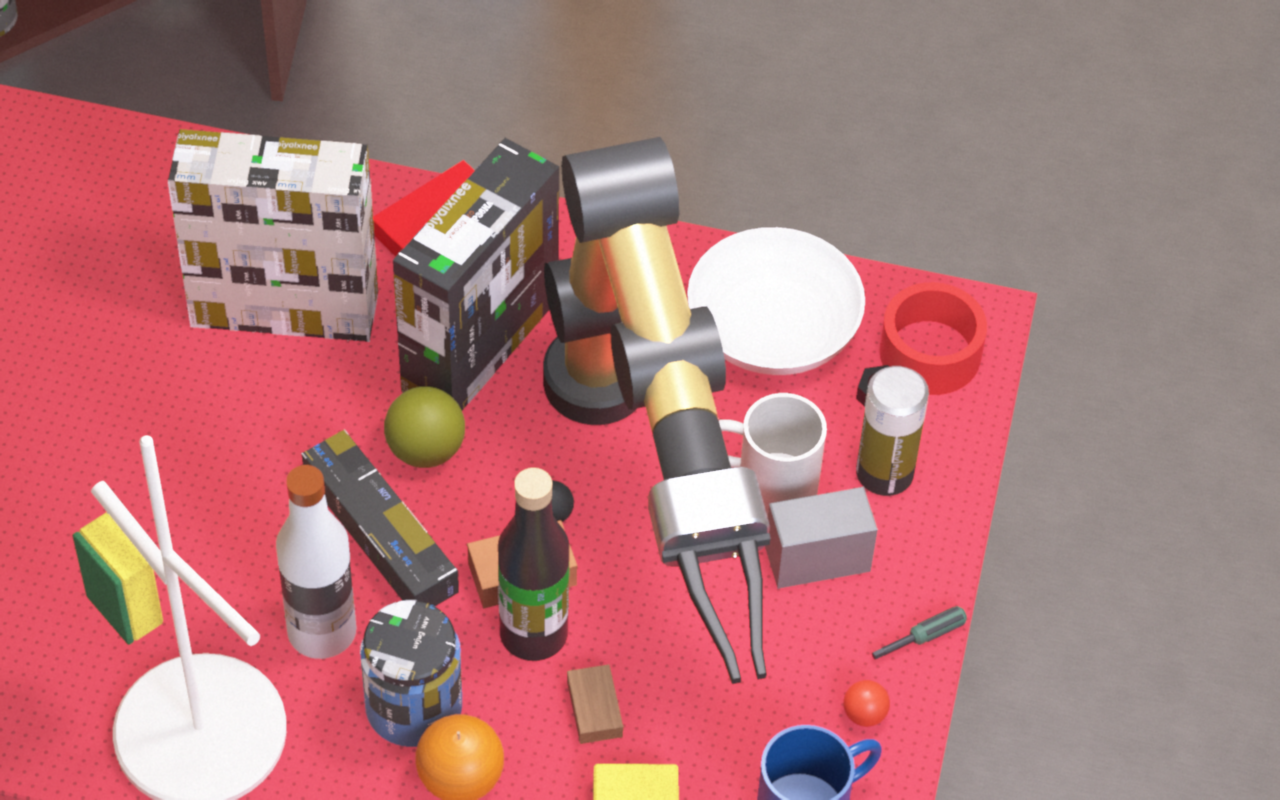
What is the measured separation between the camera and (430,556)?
2.62 m

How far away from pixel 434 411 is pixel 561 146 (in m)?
1.13

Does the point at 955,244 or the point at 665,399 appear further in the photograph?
the point at 955,244

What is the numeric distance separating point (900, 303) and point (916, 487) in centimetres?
17.9

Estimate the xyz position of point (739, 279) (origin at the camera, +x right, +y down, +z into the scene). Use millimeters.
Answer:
(94, -114, 2838)

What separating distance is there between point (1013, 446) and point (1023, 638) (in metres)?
0.26

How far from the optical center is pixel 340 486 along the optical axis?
265.9 centimetres

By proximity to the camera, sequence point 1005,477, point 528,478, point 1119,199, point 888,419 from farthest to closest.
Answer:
1. point 1119,199
2. point 1005,477
3. point 888,419
4. point 528,478

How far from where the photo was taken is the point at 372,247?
2.76 meters

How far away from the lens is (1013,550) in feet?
11.21

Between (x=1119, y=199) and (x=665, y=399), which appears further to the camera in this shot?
(x=1119, y=199)

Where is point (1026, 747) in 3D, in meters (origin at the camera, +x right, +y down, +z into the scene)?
(0.420, 0.378, 3.270)

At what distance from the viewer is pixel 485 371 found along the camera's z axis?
9.049 ft

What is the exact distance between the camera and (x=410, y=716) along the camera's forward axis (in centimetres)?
250.3

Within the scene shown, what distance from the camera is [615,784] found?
2.50m

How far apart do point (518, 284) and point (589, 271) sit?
0.585 feet

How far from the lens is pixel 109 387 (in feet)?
9.06
